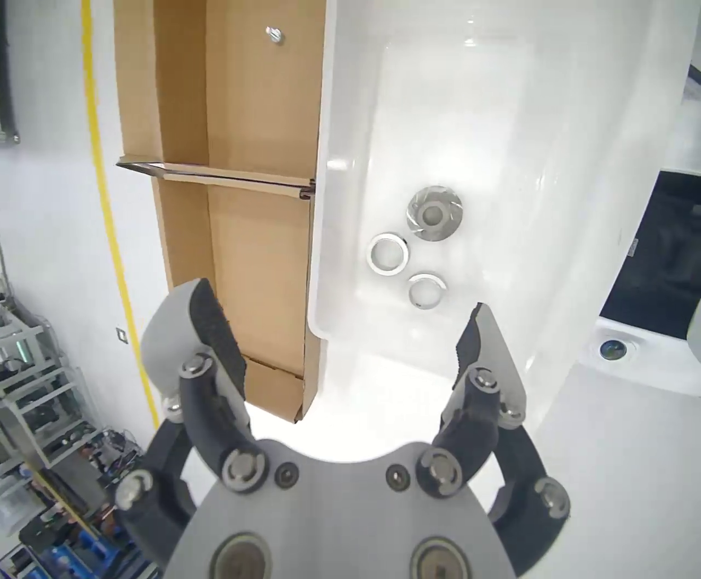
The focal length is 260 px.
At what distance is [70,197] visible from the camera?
1668 mm

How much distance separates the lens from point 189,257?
1.298 ft

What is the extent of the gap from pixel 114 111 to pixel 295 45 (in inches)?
66.76

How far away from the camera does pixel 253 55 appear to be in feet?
0.97

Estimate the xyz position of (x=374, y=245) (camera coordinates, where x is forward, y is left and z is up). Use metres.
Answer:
(0.306, -0.038, 0.056)

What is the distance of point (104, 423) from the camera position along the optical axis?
9.356 feet

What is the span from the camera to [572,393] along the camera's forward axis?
2.761 feet

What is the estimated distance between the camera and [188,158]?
13.55 inches

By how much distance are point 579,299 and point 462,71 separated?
9.60 inches

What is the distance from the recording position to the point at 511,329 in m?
0.28

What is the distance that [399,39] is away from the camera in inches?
9.27

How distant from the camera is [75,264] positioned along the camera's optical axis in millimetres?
1916

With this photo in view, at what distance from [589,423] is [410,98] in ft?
3.88

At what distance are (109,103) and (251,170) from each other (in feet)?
5.55

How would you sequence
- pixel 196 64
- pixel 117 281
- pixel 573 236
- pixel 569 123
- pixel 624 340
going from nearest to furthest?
pixel 569 123 → pixel 573 236 → pixel 196 64 → pixel 624 340 → pixel 117 281

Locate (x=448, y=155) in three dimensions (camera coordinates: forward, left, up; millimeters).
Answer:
(255, -106, 137)

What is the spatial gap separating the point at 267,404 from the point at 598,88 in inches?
20.25

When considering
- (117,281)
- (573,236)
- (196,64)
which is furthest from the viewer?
(117,281)

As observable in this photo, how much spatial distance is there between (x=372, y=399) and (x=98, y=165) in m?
2.07

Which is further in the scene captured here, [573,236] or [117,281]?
[117,281]

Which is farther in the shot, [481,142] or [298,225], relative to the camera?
[298,225]

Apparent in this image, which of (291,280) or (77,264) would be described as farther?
(77,264)

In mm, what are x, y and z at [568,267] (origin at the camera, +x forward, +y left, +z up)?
(244, -219, 25)
